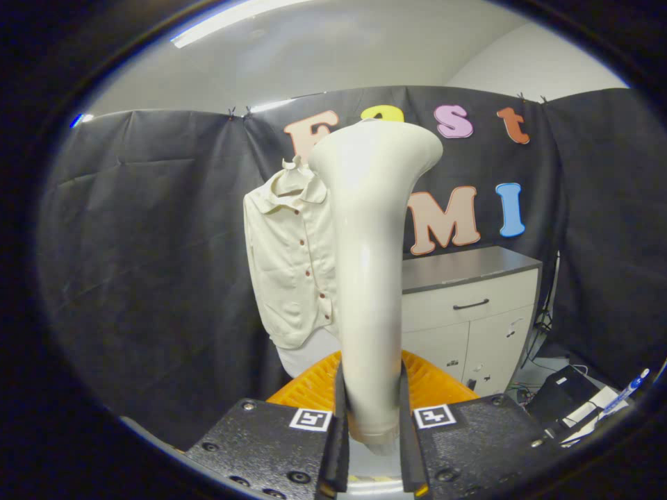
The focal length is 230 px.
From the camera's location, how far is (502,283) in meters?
0.509

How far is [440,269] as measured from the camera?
66.7cm

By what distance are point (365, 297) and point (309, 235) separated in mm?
589

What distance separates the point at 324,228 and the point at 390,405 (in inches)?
23.49

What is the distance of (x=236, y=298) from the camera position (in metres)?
0.834

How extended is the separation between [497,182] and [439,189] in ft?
1.001

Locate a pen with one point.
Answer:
(627, 392)

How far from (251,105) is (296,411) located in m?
1.442

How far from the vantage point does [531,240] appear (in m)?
0.811

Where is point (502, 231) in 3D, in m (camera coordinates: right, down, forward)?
(0.783, -0.111, 0.851)

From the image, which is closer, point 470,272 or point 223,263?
point 470,272

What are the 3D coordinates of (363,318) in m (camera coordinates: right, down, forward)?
(0.012, 0.033, 0.091)

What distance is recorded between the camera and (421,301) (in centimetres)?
56.9

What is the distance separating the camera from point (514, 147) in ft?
2.461

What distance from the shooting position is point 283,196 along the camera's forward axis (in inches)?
27.16

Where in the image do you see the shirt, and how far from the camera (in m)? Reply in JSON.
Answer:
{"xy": [290, 264], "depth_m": 0.689}

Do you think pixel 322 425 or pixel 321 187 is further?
pixel 321 187

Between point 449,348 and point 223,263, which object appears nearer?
point 449,348

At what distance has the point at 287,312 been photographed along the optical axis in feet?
2.294

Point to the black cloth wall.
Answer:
[147,264]
